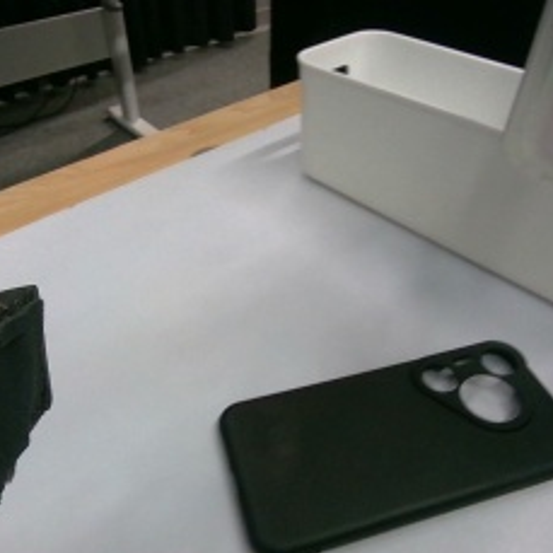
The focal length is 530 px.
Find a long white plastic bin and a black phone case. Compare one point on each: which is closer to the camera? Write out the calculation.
Long white plastic bin: pixel (406, 102), depth ≈ 32.0 cm
Black phone case: pixel (363, 452), depth ≈ 23.8 cm
Comparison: 23.8 < 32.0
Closer to the camera: black phone case
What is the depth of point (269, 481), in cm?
22.8
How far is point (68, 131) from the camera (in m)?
1.87
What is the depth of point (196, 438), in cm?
25.6
